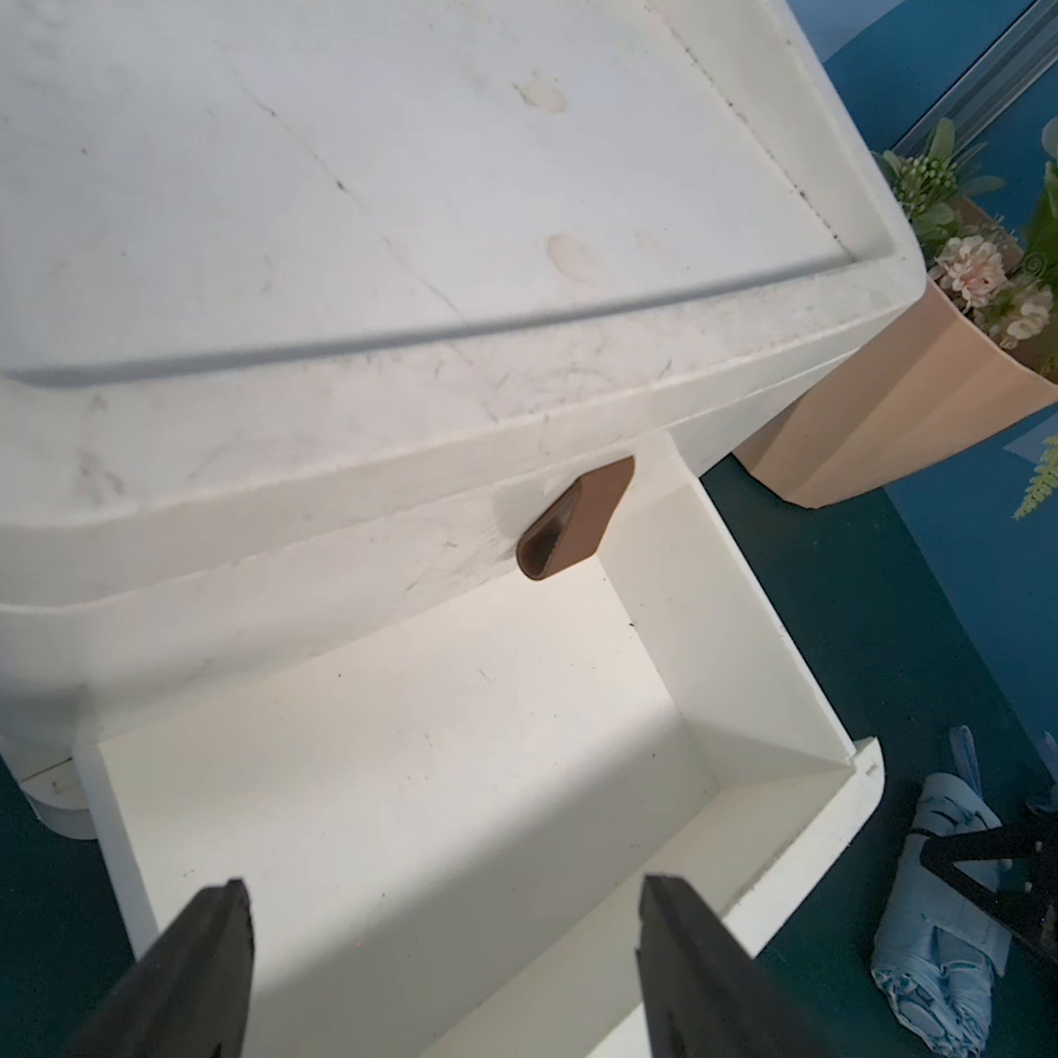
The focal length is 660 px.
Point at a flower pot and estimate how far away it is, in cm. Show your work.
Position in the image: (930, 389)
Opposite edges: (801, 505), (994, 343)
Apparent size = √((994 − 801)² + (505 − 343)²) = 252 px
Actual size ≈ 16.5 cm
Depth = focal length × actual size / apparent size = 660 × 16.5 / 252 = 43.2 cm
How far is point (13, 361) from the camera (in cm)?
8.5
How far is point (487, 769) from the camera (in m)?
0.252
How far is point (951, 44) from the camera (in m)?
0.528
